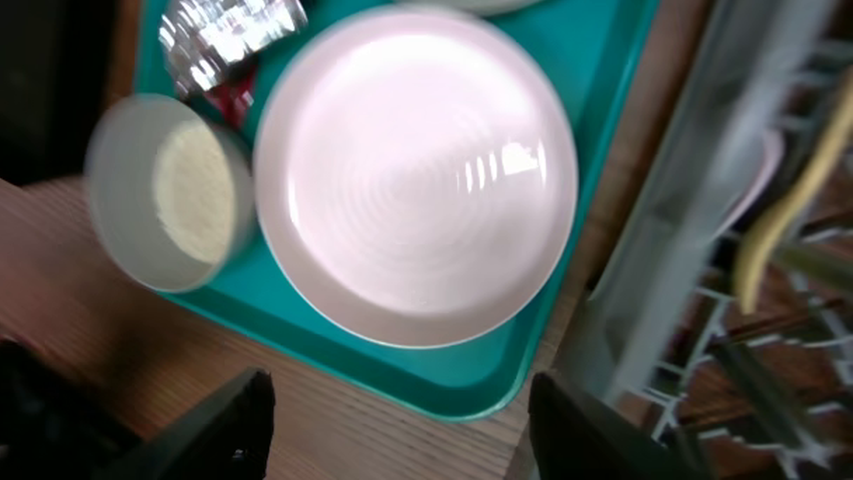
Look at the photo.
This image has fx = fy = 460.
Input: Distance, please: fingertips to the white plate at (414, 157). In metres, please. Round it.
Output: The fingertips are 0.19 metres from the white plate at (414, 157).
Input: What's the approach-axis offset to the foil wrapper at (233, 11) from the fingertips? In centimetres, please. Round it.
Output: That'd be 22 centimetres.
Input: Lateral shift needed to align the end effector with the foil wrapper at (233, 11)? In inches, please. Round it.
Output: Just about 4 inches left.
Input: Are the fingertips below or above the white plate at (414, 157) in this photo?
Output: In the photo, the fingertips are below the white plate at (414, 157).
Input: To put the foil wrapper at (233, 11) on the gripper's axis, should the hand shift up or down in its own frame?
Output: For pointing at the foil wrapper at (233, 11), the required vertical shift in the gripper's frame is up.
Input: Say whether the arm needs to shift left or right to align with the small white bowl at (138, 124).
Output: Hmm, left.
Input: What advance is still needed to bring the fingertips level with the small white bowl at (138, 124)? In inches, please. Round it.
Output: Close to 9 inches.
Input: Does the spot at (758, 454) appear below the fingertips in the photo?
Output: Yes.
